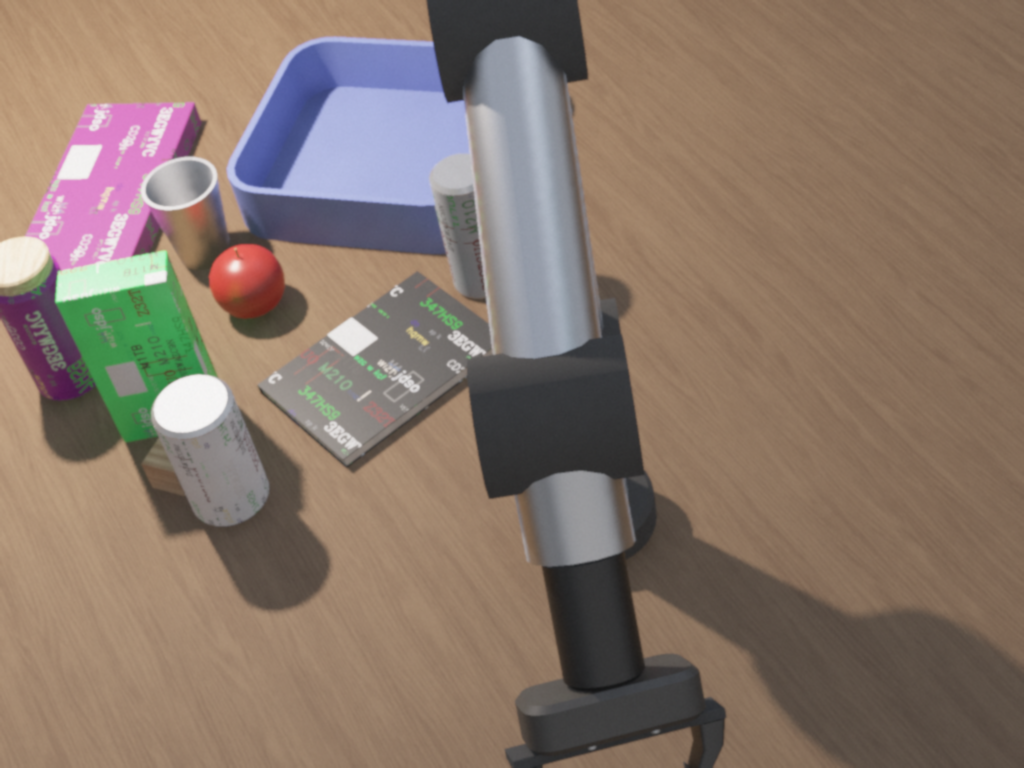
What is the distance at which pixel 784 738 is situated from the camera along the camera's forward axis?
1205 mm

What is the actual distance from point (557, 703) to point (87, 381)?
794mm

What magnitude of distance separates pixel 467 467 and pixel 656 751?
1.017 feet

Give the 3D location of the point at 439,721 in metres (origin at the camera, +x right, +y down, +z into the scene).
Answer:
(-0.053, 0.249, 1.255)

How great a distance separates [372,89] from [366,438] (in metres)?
0.481

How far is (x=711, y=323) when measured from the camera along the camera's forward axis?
1479mm

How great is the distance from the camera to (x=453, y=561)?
1.350 metres

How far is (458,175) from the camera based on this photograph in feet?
4.763

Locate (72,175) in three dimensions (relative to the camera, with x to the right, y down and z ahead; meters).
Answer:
(-0.439, -0.208, 1.699)

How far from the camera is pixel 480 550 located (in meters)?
1.353

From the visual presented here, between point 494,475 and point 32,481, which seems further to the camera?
point 32,481

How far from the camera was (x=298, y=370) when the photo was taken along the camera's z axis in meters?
1.496

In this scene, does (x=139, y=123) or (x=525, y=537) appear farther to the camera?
(x=139, y=123)

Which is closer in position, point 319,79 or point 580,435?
point 580,435

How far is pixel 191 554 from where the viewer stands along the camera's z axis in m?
1.392

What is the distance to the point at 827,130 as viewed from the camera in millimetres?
1623

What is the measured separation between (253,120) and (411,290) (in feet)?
0.865
